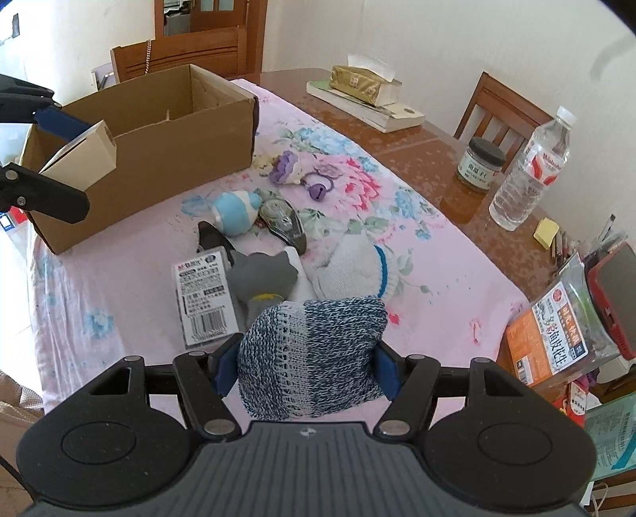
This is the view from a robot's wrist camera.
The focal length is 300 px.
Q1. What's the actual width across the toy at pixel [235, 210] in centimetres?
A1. Roughly 4.6 cm

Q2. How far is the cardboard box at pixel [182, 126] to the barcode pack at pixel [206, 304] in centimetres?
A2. Roughly 19.0 cm

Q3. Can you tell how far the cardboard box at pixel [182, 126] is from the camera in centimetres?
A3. Roughly 26.6 cm

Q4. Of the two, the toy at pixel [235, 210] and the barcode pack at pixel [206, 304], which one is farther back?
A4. The toy

